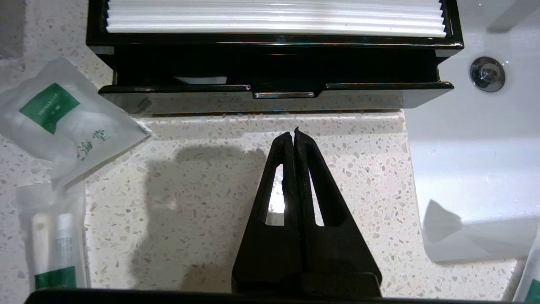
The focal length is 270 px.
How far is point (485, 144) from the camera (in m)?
0.385
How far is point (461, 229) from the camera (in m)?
0.345
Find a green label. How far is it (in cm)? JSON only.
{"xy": [50, 114], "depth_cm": 18.1}
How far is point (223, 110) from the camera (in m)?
0.197
